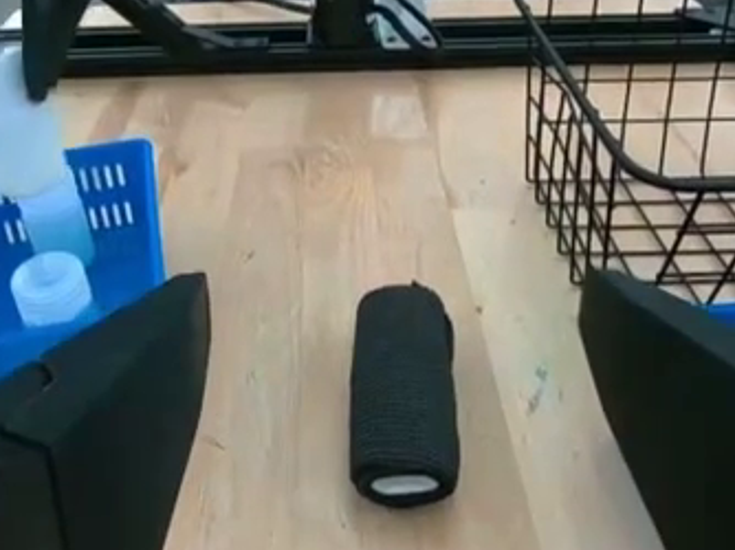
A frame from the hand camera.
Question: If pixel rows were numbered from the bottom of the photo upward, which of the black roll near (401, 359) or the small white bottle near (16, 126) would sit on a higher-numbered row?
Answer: The small white bottle

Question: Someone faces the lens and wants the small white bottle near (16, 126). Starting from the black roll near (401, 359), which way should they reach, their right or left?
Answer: Right

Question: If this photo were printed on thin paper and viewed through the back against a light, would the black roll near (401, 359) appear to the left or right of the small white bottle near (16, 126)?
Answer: Left

